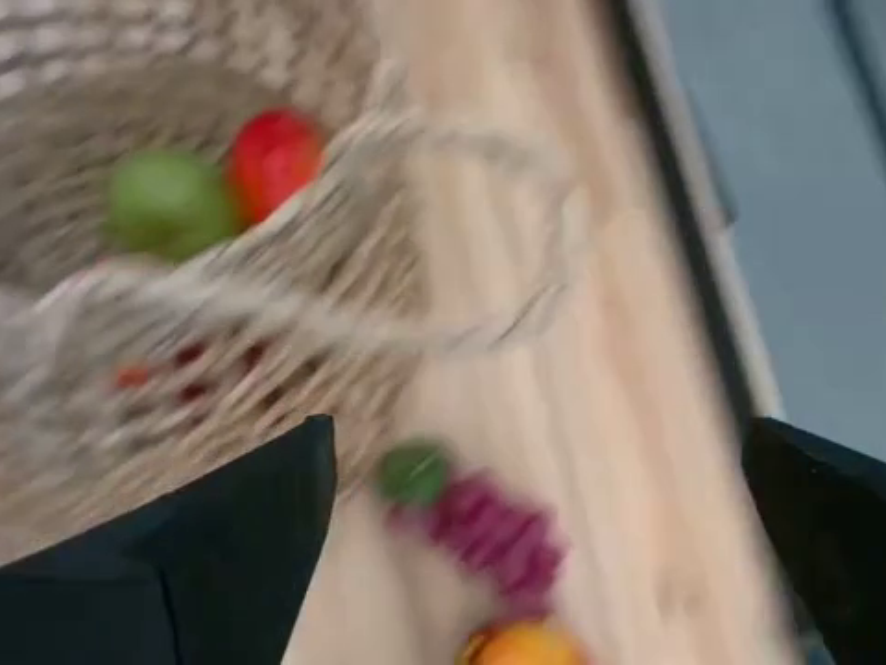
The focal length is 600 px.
**Question:** In a sideways sweep starting at the far right edge of the camera view, does the gripper line up with the green pear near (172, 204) after or before its current spot?
**Answer:** After.

**Question:** Which half of the picture would contain the green pear, right or left, after a flip that keeps the left and right edges where they are?
**Answer:** Left.

**Question:** Sliding the red pepper near (274, 163) straight sideways out of the frame, which way is the shorter trip, right or left?
**Answer:** Left.

